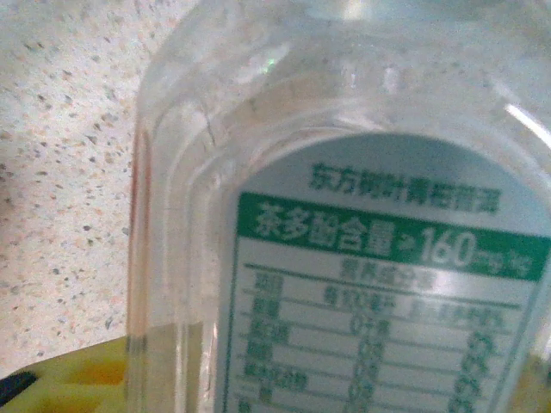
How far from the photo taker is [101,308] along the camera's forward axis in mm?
128

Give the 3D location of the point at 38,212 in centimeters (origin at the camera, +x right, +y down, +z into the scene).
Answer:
(-8.7, 0.1, 12.2)

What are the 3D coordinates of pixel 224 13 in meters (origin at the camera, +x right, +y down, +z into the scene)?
(-0.018, -0.067, 0.113)

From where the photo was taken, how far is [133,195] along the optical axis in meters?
0.121

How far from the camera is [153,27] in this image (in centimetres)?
11.3

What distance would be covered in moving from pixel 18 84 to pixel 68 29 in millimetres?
26

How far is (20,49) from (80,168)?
0.142 feet

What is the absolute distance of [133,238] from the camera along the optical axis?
123 mm

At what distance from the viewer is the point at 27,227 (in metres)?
0.123

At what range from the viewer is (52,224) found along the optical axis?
0.403 ft

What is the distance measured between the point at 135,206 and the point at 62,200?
0.027 metres

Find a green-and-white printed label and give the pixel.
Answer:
[387, 284]

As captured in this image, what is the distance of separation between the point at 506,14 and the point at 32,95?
0.167 metres

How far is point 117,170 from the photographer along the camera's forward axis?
12.0cm

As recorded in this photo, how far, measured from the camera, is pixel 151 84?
116 mm
